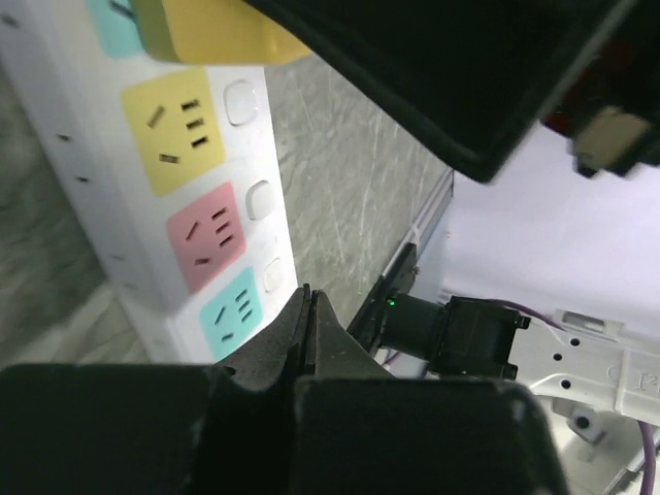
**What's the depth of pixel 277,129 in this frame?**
22.4cm

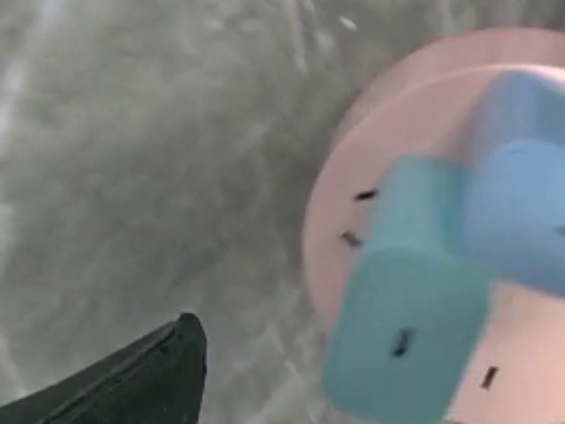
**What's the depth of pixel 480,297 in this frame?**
14.8cm

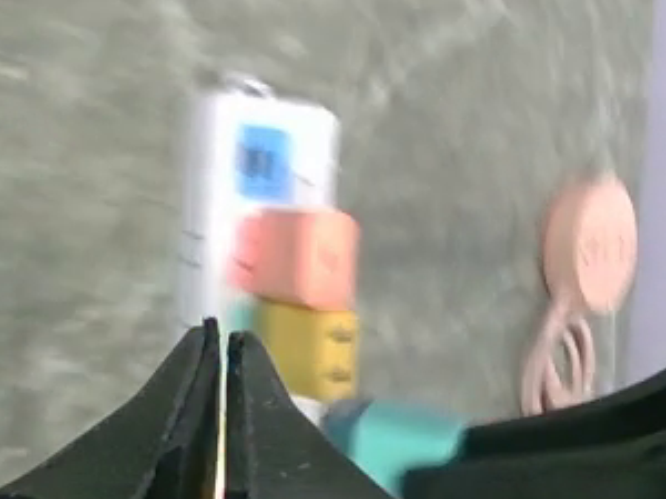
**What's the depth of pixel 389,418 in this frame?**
29.9cm

